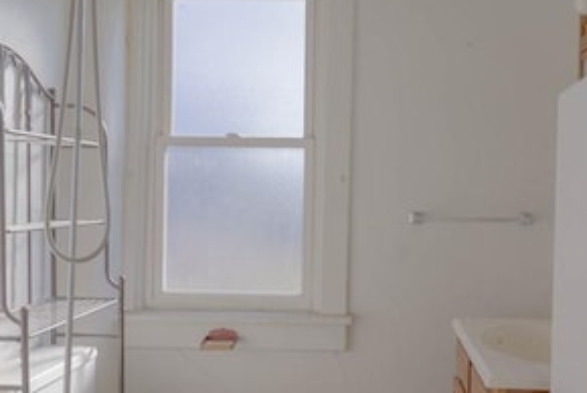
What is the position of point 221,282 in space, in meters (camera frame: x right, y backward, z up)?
(-0.29, -2.59, -0.37)

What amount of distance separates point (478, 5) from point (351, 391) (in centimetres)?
166

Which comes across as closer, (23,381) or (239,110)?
(23,381)

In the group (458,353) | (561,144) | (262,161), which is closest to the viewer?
(561,144)

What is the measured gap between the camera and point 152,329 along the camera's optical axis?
2.52 m

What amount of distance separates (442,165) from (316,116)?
558mm

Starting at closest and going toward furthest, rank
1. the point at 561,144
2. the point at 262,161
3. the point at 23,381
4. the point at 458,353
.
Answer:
the point at 561,144 → the point at 23,381 → the point at 458,353 → the point at 262,161

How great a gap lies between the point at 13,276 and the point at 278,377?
107 cm

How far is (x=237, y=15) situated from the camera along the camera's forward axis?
260 centimetres

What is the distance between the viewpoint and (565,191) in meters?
1.21

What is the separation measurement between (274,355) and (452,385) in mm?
740

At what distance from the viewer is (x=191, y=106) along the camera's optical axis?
2613 millimetres

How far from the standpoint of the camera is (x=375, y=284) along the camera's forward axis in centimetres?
242

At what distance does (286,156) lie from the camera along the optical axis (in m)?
2.54

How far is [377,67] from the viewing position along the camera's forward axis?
7.94ft

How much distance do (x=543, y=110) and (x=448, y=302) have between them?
0.86 meters

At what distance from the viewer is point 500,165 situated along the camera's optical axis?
2.34 meters

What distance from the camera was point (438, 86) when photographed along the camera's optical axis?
7.81 ft

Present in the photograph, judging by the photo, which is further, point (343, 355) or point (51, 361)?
point (343, 355)

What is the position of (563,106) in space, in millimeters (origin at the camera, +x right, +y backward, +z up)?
(587, -1243, 194)

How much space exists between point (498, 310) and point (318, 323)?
2.39 ft

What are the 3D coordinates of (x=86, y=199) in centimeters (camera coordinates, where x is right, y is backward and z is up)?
(-82, -251, -2)

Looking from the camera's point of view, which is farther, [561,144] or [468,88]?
[468,88]
